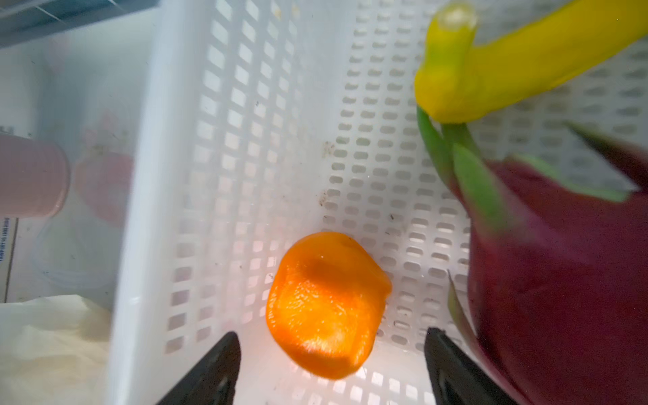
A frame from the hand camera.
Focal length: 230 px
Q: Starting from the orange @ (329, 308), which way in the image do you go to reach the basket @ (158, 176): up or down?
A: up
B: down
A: A
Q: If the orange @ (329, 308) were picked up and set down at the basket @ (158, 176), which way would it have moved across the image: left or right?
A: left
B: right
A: A
